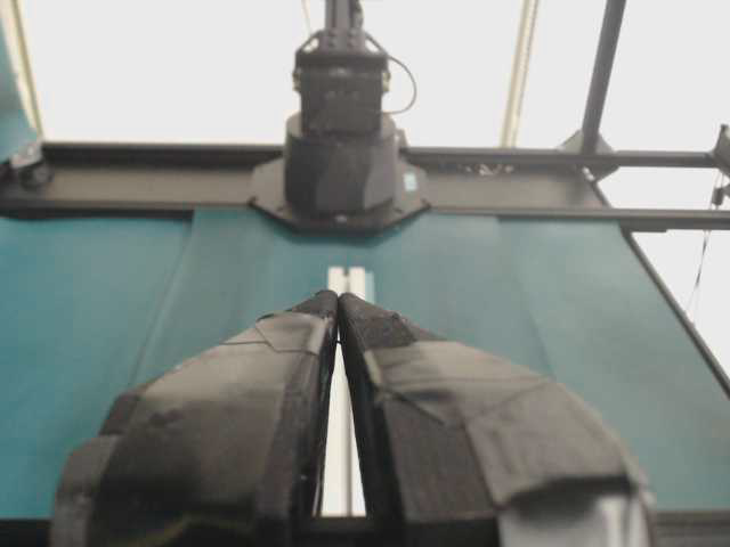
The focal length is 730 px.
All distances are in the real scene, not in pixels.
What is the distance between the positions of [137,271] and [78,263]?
0.180 feet

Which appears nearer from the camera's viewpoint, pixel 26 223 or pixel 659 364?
pixel 659 364

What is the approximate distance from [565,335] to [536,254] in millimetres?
120

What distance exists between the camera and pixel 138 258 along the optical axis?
0.615 m

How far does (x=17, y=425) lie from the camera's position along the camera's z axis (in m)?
0.443

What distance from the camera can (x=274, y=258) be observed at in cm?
59.3

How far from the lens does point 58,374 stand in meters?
0.485

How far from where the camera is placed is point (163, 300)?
55.1 cm

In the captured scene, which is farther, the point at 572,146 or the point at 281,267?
the point at 572,146

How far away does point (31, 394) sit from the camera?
46.8 cm

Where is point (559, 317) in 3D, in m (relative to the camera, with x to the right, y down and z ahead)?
(0.157, 0.037, 0.547)

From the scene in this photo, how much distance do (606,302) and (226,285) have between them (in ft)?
0.968

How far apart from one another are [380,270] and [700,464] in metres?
0.264

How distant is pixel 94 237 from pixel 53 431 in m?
0.250

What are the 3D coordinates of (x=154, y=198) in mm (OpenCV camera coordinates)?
(-186, -66, 685)

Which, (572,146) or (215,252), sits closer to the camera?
(215,252)

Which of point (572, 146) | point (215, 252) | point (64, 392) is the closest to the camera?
point (64, 392)

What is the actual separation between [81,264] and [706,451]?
484 millimetres

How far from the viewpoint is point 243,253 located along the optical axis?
60.0 centimetres

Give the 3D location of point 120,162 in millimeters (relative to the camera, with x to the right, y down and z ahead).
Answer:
(-242, -112, 760)

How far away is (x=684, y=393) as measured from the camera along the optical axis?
47.3 centimetres

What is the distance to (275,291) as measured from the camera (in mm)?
550

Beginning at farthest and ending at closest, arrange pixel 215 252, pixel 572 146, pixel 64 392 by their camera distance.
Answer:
pixel 572 146 > pixel 215 252 > pixel 64 392
